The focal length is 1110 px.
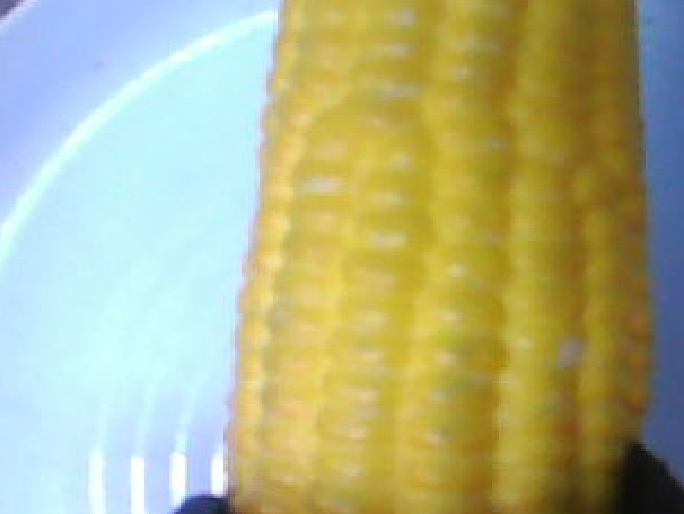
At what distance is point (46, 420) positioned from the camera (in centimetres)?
19.0

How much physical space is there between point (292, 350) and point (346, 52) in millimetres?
30

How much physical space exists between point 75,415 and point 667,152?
10.6 centimetres

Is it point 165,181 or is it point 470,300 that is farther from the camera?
point 165,181

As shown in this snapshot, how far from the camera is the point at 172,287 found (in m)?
0.187

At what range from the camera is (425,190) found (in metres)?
0.104

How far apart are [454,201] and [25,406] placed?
112 millimetres

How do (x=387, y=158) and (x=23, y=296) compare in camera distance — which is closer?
(x=387, y=158)

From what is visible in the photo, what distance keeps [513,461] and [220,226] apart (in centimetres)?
9.6

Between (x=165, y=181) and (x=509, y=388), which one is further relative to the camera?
(x=165, y=181)

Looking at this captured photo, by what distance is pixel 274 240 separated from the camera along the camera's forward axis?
11.3 cm

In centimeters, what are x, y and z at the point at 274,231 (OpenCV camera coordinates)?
(-0.7, -0.3, 11.3)

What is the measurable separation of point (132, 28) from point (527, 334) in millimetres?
103

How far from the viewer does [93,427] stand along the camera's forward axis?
0.618ft

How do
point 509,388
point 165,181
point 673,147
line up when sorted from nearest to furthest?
point 509,388 < point 673,147 < point 165,181

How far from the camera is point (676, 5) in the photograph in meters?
0.160

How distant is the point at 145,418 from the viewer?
7.34 inches

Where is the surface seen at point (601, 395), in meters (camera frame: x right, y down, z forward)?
(0.025, 0.013, 0.104)

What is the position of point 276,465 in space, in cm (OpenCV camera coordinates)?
(-0.6, 2.0, 10.5)

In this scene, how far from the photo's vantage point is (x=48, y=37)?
0.178 meters

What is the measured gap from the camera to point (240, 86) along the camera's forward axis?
18.4cm

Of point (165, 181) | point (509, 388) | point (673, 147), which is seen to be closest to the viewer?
point (509, 388)

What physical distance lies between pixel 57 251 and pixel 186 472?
43 mm
